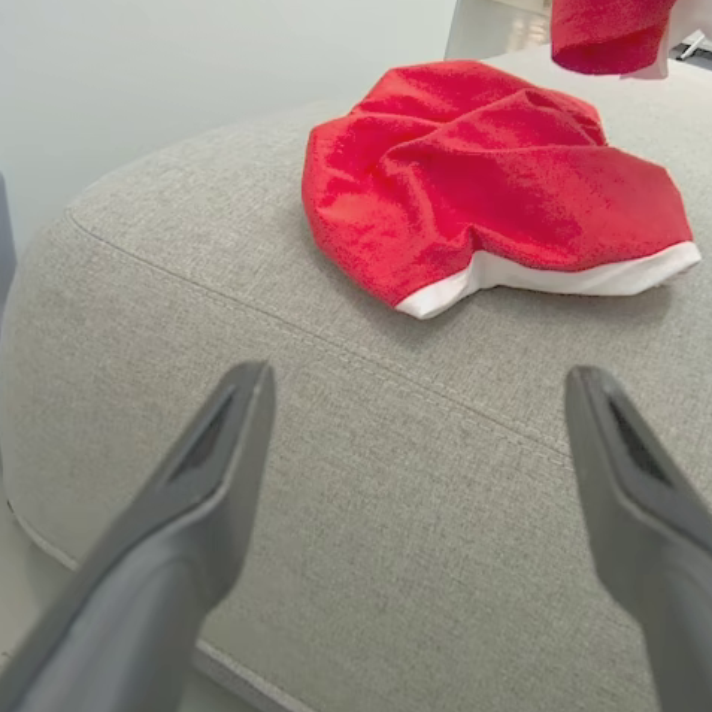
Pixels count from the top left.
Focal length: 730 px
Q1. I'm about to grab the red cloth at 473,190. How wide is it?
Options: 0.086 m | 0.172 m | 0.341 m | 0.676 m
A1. 0.172 m

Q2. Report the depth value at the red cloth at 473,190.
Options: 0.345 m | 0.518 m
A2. 0.345 m

